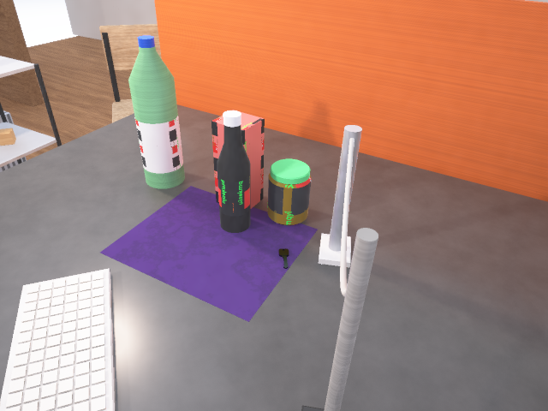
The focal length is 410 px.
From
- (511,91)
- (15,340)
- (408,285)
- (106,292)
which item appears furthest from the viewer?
(511,91)

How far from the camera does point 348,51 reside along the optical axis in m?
1.011

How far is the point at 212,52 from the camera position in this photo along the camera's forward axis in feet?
3.960

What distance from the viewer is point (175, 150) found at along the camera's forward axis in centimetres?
88.9

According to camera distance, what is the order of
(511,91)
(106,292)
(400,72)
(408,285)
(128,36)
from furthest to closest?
(128,36) > (400,72) > (511,91) > (408,285) > (106,292)

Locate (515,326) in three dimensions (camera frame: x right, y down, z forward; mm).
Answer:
(370, 185, 632)

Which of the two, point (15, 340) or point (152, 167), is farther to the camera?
point (152, 167)

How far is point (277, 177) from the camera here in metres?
0.767

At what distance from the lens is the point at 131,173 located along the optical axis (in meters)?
0.972

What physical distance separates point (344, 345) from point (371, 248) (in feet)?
0.332

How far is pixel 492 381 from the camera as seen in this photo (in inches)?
21.83

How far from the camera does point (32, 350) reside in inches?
21.82

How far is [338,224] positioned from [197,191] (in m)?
0.356

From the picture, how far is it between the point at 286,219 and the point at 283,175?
9.4cm

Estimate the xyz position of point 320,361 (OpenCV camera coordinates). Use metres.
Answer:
(0.065, 0.216, 0.571)

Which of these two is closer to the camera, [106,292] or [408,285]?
[106,292]

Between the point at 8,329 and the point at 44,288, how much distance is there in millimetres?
72

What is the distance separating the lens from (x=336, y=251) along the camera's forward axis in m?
0.740

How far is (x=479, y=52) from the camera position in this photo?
87.5 cm

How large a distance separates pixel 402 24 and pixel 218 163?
541 mm

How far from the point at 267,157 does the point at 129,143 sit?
37.3 cm

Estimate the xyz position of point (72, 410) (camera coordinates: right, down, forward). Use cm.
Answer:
(-24.0, 24.4, 49.1)

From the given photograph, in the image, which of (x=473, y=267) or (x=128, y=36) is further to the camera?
(x=128, y=36)
